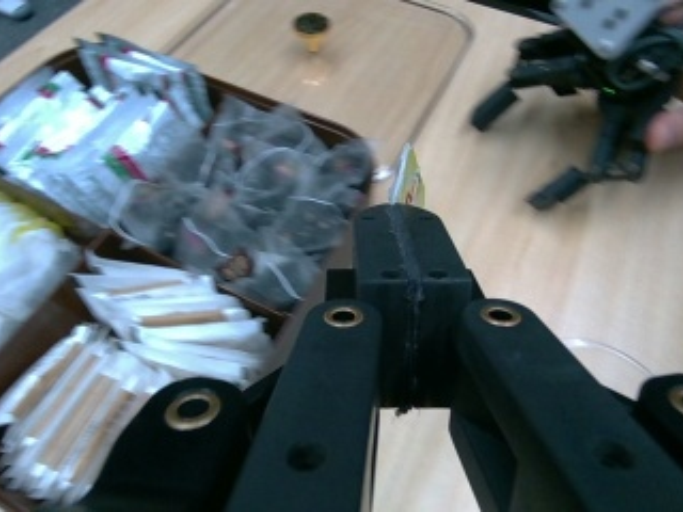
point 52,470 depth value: 21.0 centimeters
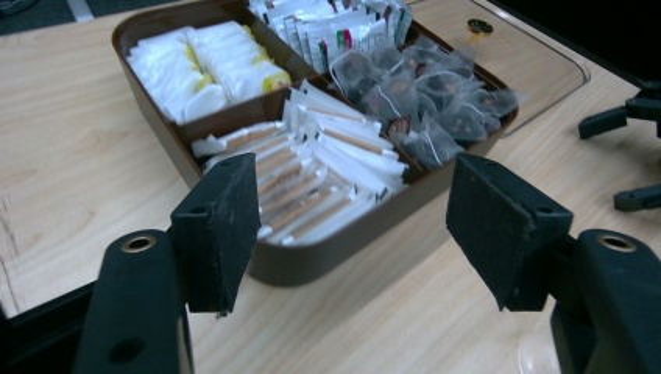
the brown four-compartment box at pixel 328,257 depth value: 20.5 centimeters
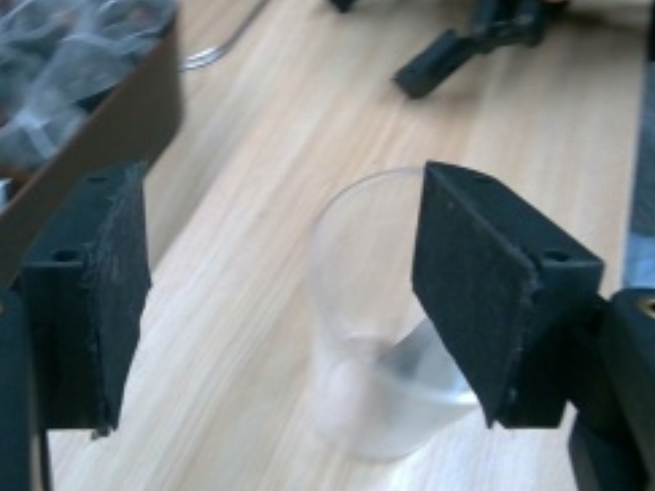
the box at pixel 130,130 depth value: 24.6 centimeters
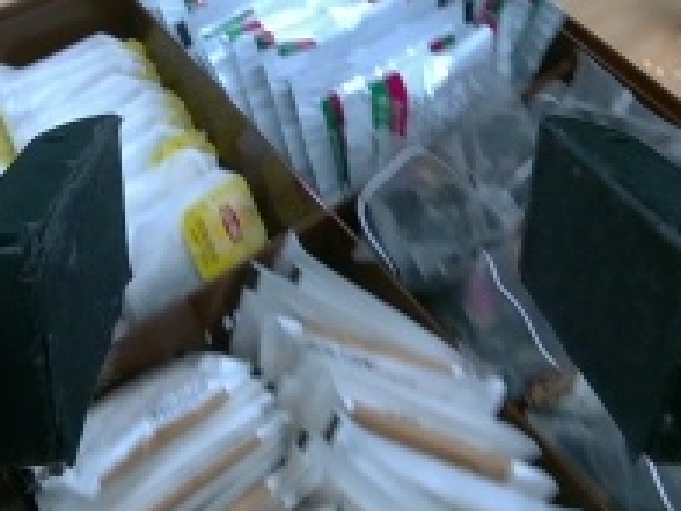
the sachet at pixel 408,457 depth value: 20.0 centimeters
